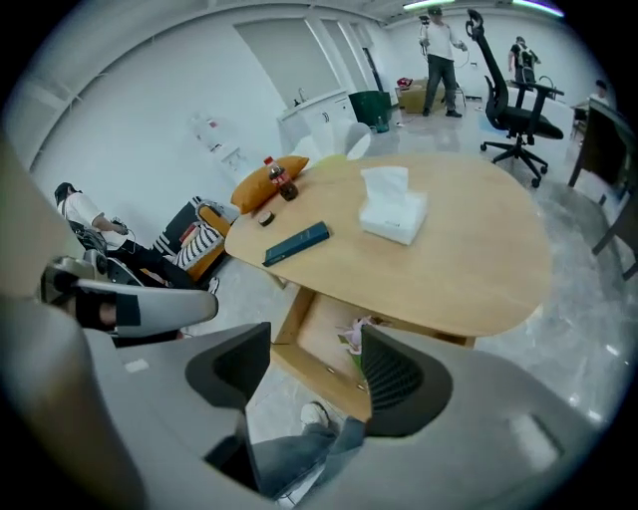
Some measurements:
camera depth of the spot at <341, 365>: 10.4 inches
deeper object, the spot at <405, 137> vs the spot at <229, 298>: The spot at <405, 137>
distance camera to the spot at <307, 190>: 19.9 inches
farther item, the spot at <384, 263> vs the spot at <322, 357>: The spot at <322, 357>
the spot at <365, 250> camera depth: 10.4 inches
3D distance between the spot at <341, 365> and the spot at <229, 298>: 43.0 inches
